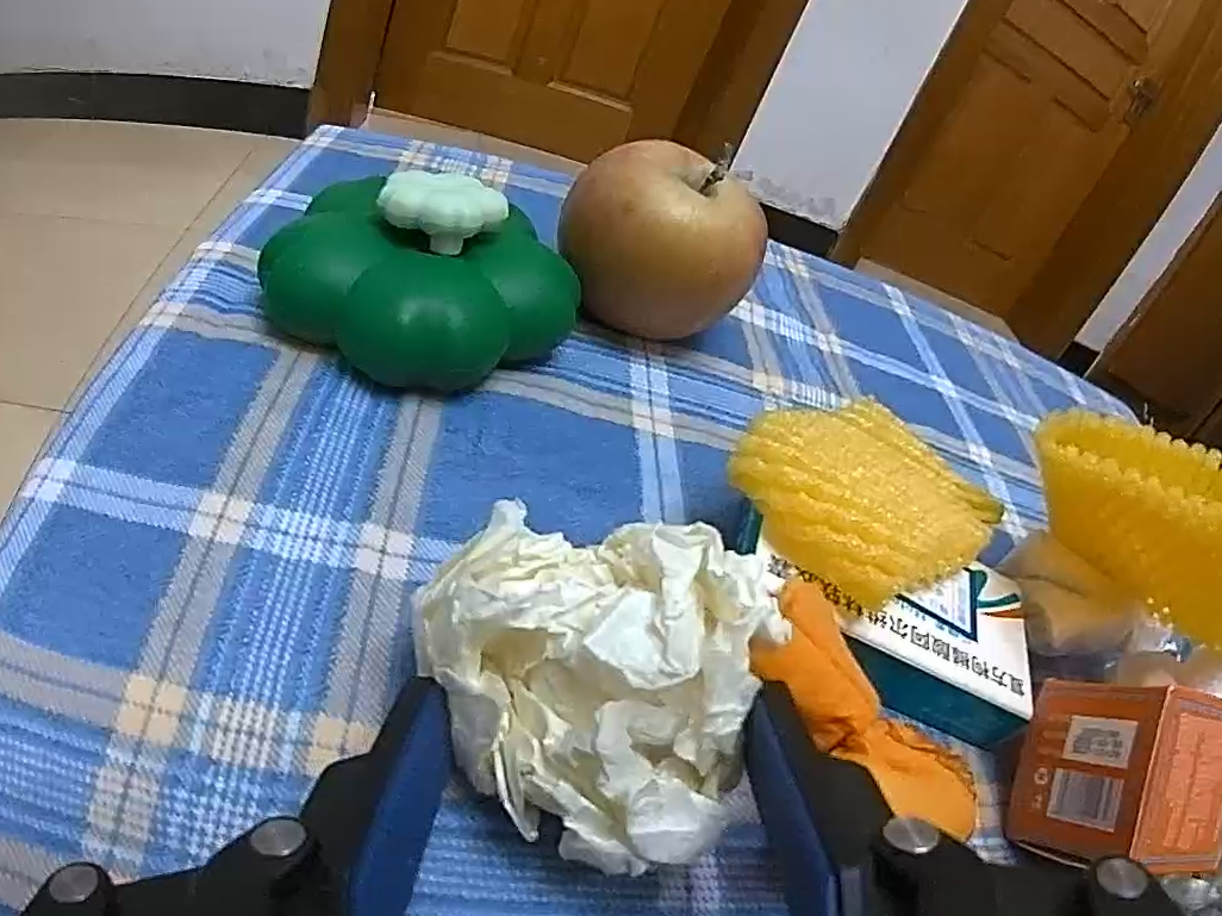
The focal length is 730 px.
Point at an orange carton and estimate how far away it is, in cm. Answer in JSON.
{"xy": [1133, 771], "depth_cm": 12.3}
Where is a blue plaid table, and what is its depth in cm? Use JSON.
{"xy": [222, 544], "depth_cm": 14.0}
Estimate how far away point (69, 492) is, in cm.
13.2
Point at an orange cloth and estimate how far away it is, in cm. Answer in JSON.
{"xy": [835, 675], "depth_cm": 12.7}
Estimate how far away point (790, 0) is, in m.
1.275
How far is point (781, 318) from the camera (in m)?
0.292
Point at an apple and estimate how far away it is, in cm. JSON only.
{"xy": [662, 259], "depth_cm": 21.1}
